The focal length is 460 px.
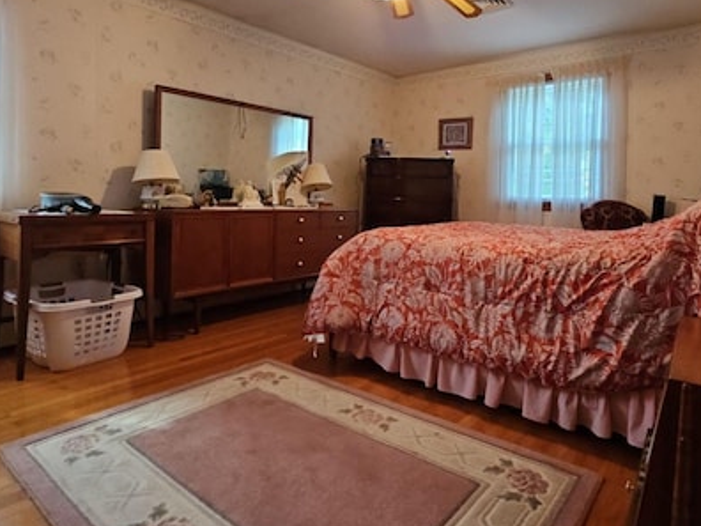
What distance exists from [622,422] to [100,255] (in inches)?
126

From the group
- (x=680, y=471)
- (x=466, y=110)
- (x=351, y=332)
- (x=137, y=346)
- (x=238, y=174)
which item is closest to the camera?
(x=680, y=471)

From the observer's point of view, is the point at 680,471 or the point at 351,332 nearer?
the point at 680,471

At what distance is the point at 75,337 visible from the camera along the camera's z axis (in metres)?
2.66

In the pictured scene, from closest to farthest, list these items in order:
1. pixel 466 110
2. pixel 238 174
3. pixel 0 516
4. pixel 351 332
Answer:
1. pixel 0 516
2. pixel 351 332
3. pixel 238 174
4. pixel 466 110

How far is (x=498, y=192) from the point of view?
4.47 m

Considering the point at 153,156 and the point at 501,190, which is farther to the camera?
the point at 501,190

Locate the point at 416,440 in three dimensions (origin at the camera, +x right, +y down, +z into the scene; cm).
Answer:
(28, 69, 191)

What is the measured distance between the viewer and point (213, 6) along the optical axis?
3.47 meters

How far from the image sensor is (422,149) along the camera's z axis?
5.11m

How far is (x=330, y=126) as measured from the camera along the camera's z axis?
15.3ft

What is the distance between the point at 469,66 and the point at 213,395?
400 centimetres

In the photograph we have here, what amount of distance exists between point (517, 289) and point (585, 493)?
0.76 metres

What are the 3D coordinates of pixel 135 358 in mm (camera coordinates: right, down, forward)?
(-1225, 524, 2863)

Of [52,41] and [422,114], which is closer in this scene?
[52,41]

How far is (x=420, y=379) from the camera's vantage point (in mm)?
2451

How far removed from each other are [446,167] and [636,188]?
5.69 ft

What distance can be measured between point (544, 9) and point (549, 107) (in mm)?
1086

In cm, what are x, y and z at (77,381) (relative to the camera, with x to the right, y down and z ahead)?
(-136, 57, 253)

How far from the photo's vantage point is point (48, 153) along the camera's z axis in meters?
2.98

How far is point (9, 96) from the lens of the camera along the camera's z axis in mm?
2747

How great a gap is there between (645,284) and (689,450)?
1.04 metres

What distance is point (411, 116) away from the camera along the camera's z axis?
16.9ft
